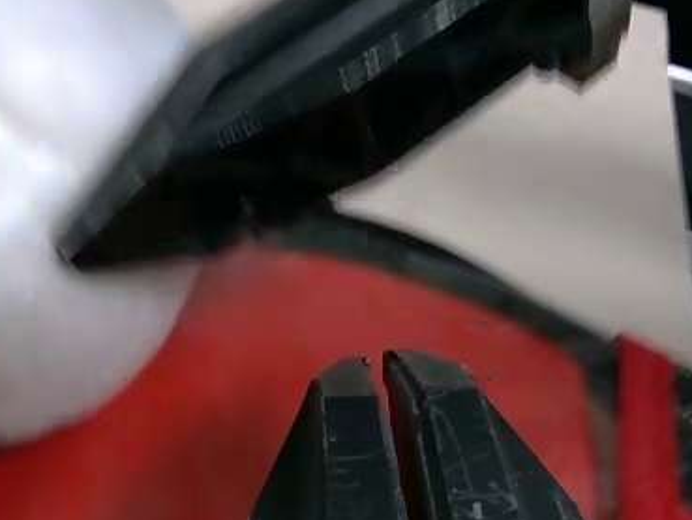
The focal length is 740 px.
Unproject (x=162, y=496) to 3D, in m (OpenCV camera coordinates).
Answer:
(-0.030, 0.039, 0.120)

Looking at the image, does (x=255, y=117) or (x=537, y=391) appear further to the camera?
(x=537, y=391)

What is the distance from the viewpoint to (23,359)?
0.102 meters

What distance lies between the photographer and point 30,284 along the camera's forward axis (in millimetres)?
96

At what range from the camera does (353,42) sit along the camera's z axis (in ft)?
0.320

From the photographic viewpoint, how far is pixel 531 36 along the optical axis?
108 millimetres

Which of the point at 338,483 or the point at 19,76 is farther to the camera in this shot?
the point at 19,76

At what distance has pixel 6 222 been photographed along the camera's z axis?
0.305 feet

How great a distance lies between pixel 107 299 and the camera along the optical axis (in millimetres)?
107

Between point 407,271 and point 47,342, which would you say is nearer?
point 47,342

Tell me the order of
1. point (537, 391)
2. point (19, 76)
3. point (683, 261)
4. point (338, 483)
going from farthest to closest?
point (683, 261), point (537, 391), point (19, 76), point (338, 483)

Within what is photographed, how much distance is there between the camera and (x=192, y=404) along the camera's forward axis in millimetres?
133

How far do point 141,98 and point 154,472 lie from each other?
0.062 meters

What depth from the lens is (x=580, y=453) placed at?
0.467 feet

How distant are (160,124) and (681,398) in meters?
0.120

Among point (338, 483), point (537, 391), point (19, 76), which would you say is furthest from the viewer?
point (537, 391)

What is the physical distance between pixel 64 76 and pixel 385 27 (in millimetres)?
43

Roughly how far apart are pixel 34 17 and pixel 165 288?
0.044 m

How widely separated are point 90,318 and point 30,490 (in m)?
0.034

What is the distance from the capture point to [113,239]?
100mm

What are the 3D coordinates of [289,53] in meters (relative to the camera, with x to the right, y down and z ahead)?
(-0.007, -0.027, 0.098)

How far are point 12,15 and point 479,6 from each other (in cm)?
6.1

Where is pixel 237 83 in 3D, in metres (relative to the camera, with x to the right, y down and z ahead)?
(-0.014, -0.023, 0.098)
